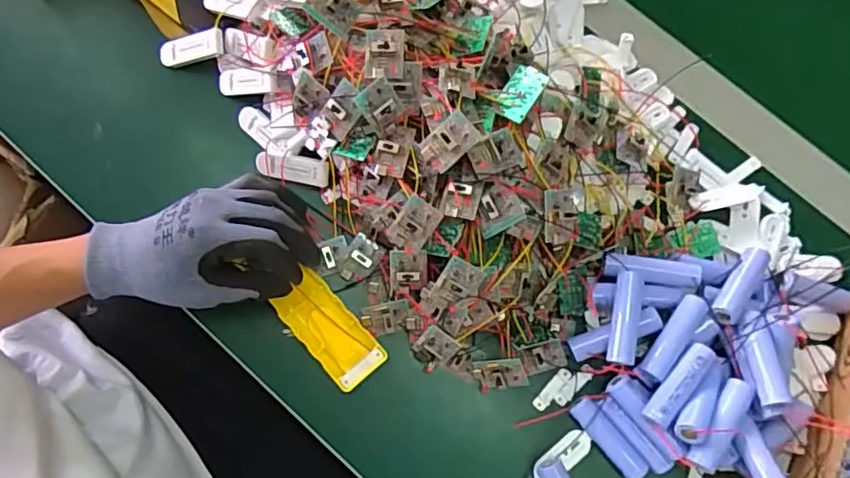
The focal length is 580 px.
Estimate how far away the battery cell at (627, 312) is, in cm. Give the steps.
Opposite edges: (632, 271), (619, 367)
True size ≈ 7.3 cm
Apparent size = sqrt((632 - 619)^2 + (367 - 271)^2) = 97 px
Depth = focal length * true size / apparent size = 580 * 7.3 / 97 = 43.6 cm
